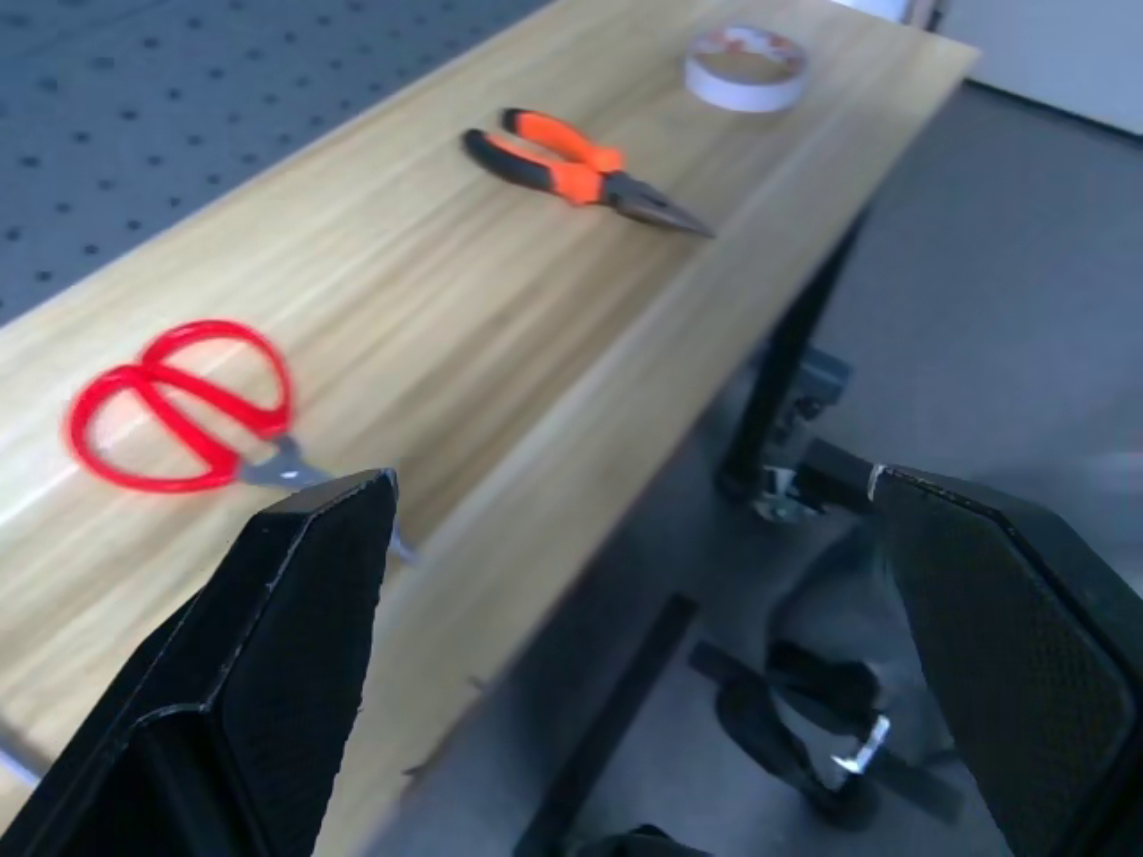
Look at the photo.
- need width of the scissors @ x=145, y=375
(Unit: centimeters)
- That'd be about 9.3 cm.
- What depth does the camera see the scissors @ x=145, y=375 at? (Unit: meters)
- I'd say 0.313 m.
